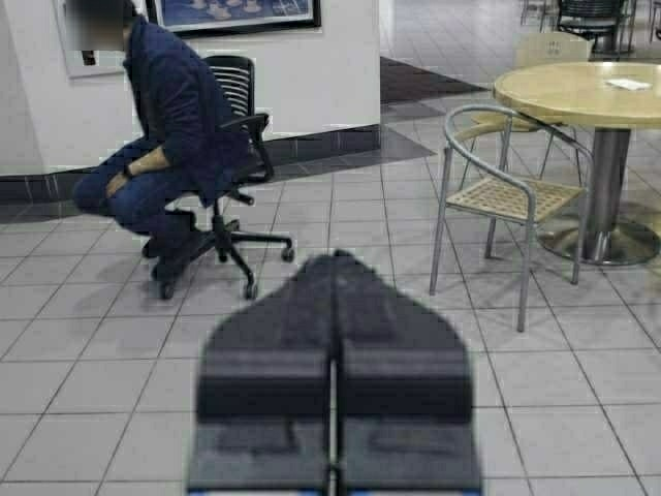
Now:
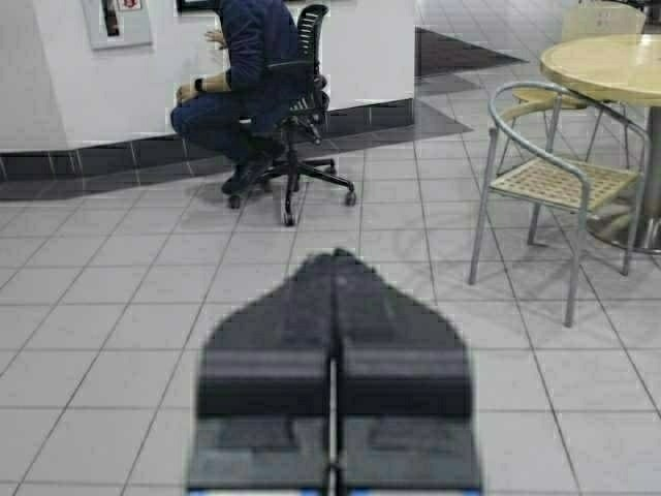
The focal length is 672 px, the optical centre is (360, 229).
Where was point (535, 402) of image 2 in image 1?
[488, 399]
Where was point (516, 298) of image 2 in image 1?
[473, 306]
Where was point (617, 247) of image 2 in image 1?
[567, 259]
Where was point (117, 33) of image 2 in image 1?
[92, 62]
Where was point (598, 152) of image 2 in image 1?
[552, 172]
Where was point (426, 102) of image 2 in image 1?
[392, 128]
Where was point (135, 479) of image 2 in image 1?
[111, 477]
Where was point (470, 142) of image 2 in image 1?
[433, 164]
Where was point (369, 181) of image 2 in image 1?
[337, 202]
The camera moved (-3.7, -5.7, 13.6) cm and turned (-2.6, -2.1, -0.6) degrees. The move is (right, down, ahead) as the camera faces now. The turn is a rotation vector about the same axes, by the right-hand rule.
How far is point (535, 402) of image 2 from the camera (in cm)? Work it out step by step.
In image 1: (488, 399)
Lens distortion: small
With the camera's turn undone = (488, 399) rotated by (2.6, 2.1, 0.6) degrees = (511, 370)
Shift in y = 370 - 402 = -32 px
Pixels from centre = 370 - 229 = 141 px
Depth = (focal length * move down - pixels from centre * move ahead) / shift = (672 * (-5.7) - 141 * 13.6) / (-32) = (-3830.4 - 1917.6) / (-32) = -5748 / (-32) = 179.6 cm
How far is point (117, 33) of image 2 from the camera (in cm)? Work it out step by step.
In image 1: (92, 62)
Lens distortion: small
With the camera's turn undone = (92, 62) rotated by (2.6, 2.1, 0.6) degrees = (119, 29)
Shift in y = 29 - 33 = -4 px, too small to triangulate
Depth by eye ~ 308.9 cm
